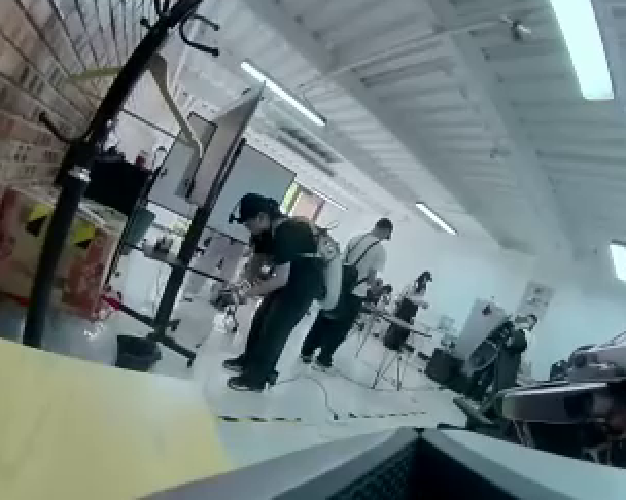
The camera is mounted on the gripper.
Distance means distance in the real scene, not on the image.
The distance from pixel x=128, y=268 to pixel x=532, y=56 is 4166 millimetres.
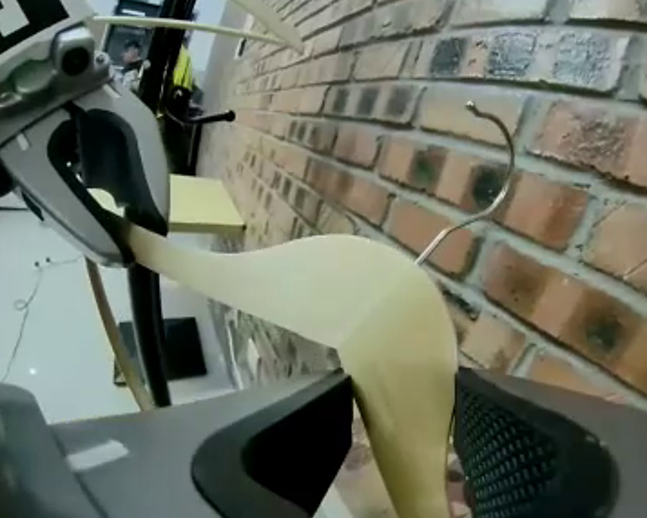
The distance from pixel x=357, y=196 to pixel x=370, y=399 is 291 millimetres.
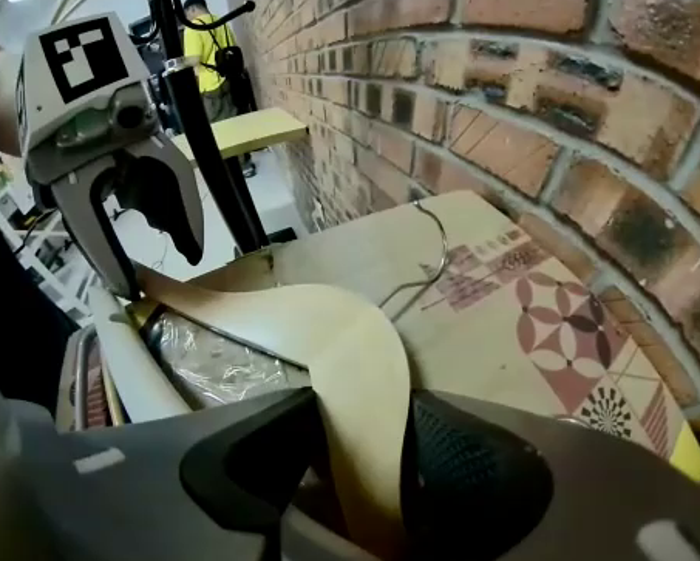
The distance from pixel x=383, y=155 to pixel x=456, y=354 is 326 millimetres.
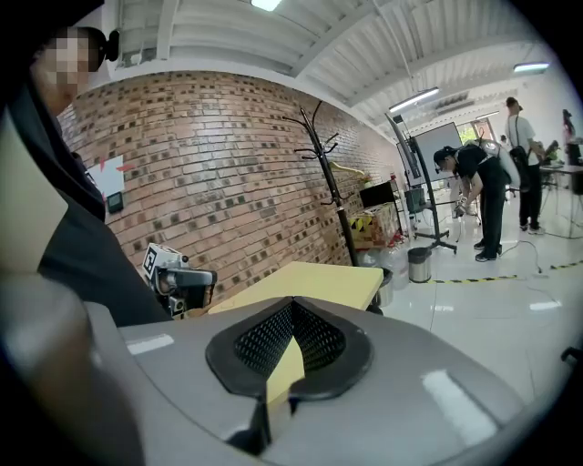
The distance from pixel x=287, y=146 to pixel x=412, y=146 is 1506 millimetres.
